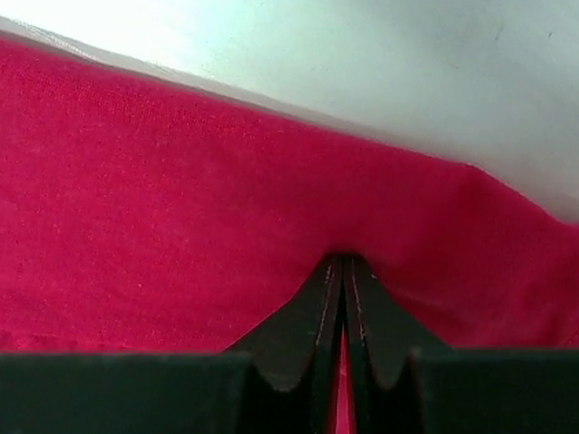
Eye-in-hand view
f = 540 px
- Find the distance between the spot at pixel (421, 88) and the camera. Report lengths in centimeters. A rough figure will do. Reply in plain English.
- 12 cm from the camera.
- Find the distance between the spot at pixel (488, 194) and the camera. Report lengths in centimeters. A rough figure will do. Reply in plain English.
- 13 cm from the camera.
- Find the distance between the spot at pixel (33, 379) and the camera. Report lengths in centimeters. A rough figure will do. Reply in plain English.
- 3 cm from the camera.
